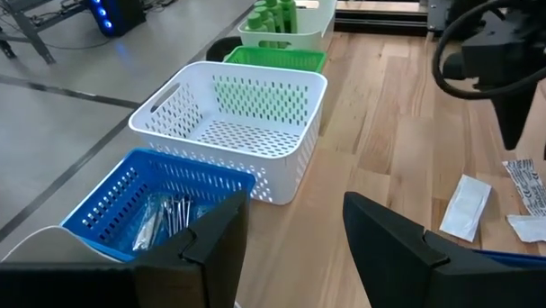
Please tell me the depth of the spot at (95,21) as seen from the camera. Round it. 312 centimeters
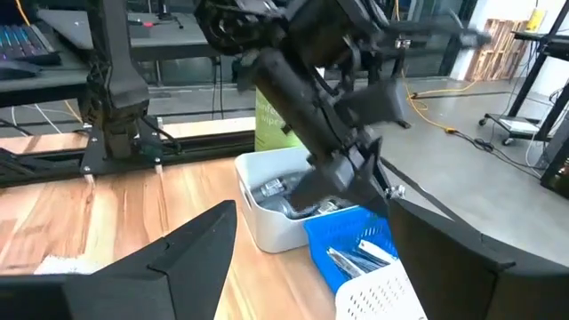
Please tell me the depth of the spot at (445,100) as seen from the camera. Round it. 386 centimeters
